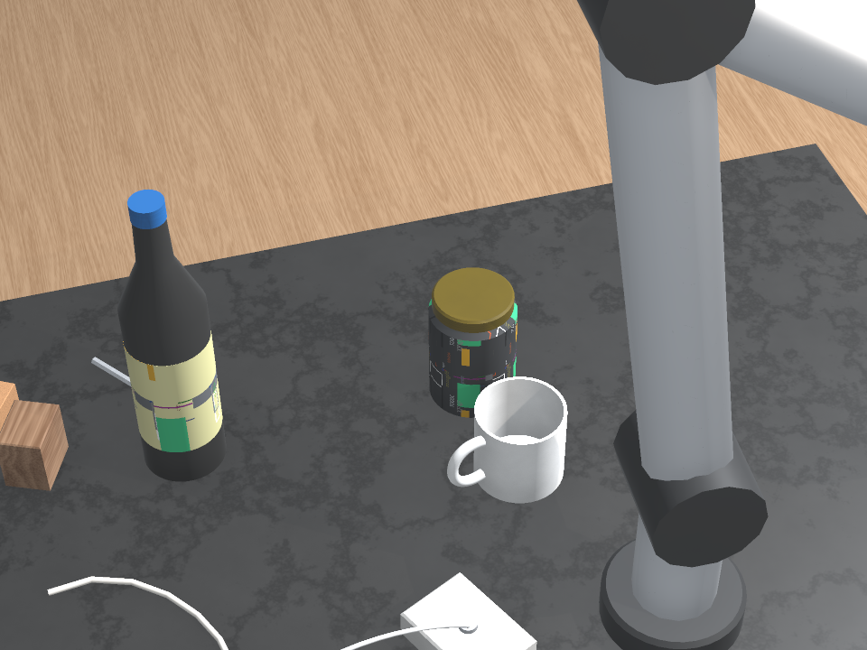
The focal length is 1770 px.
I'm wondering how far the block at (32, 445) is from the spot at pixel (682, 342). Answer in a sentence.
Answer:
My estimate is 64 cm.
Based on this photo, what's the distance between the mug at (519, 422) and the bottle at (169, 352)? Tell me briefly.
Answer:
Around 34 cm.
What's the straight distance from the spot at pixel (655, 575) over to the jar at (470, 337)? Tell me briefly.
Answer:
Roughly 29 cm.
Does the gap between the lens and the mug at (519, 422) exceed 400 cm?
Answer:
no
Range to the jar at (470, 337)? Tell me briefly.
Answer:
159 cm or so.
